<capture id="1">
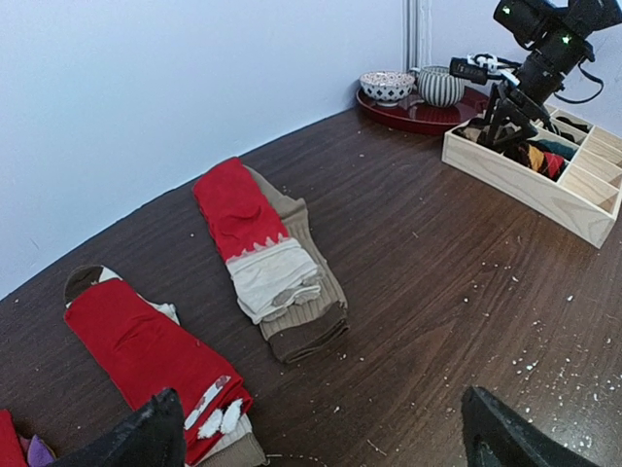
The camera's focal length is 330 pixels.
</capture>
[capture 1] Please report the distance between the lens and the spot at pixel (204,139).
49.8 centimetres or so.
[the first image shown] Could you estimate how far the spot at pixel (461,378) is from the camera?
Estimated at 23.8 centimetres.
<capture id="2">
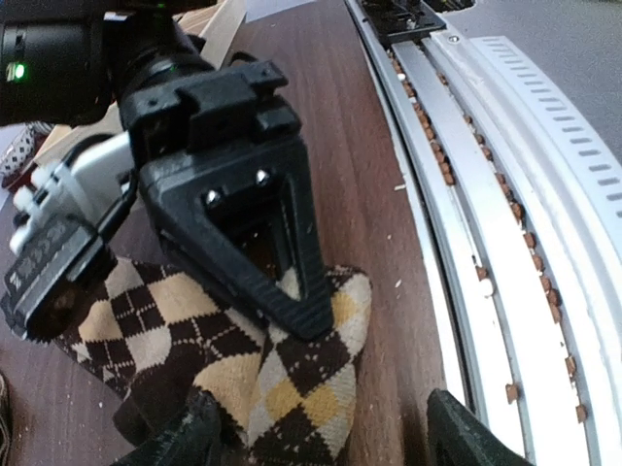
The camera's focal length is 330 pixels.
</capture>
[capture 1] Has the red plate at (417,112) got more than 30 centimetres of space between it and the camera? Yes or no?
yes
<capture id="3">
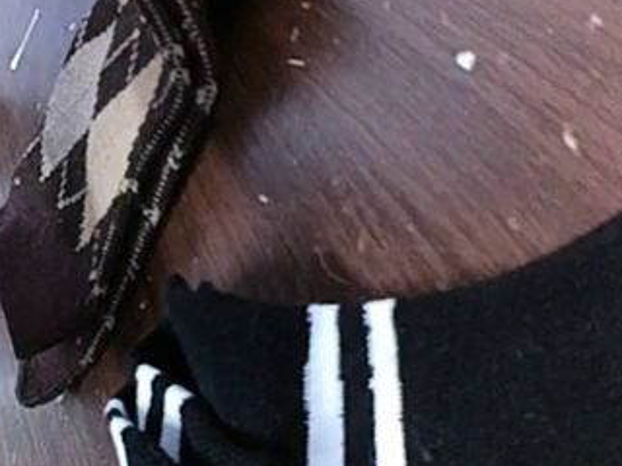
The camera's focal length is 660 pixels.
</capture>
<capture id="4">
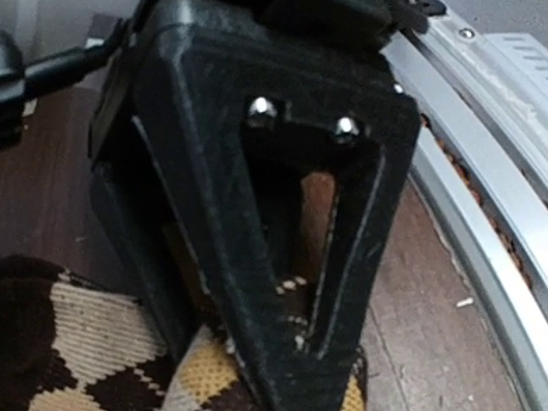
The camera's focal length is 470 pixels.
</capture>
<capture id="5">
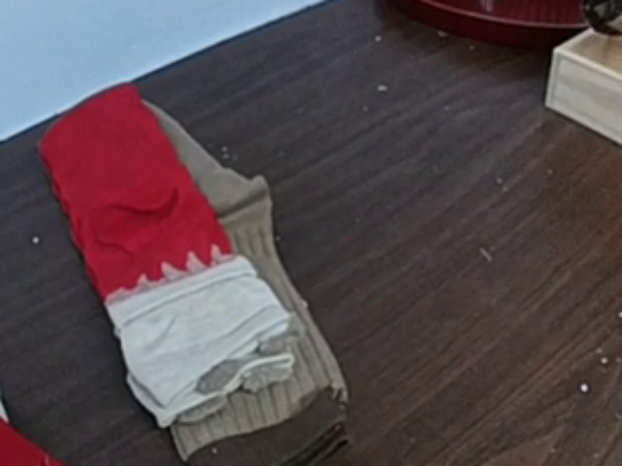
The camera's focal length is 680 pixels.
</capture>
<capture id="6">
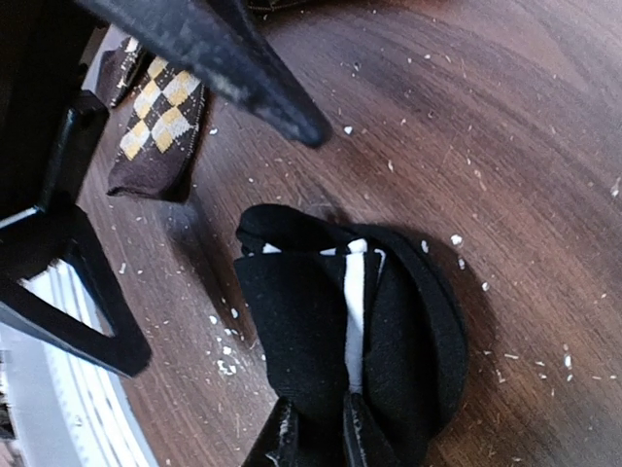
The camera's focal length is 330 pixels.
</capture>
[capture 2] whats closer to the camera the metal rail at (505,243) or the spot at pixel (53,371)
The nearer one is the metal rail at (505,243).
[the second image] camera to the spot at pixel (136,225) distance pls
The depth is 23.2 centimetres.
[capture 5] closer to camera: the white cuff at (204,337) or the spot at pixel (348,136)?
the white cuff at (204,337)
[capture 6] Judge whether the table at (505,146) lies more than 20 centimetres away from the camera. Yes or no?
no
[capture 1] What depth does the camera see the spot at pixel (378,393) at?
I'd estimate 23.9 centimetres.
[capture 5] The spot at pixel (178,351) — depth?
I'd say 31.2 centimetres.
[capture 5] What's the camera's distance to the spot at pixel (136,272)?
35.6 centimetres or so.
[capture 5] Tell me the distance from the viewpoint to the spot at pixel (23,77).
The depth is 49.8 centimetres.
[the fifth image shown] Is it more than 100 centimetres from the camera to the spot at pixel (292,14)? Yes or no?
no
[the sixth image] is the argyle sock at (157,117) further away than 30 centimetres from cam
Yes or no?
no
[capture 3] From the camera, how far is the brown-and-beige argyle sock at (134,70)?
That's 15.2 centimetres.
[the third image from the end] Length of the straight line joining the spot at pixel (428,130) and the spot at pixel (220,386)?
~16.8 centimetres
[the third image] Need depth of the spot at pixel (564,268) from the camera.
7.2 centimetres, roughly.
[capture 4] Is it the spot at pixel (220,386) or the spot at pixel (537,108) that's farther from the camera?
The spot at pixel (537,108) is the more distant one.
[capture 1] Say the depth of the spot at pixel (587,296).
It's 26.9 centimetres away.
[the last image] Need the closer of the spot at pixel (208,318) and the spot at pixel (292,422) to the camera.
The spot at pixel (292,422), it seems.
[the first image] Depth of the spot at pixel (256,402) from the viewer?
Somewhere near 24.2 centimetres.
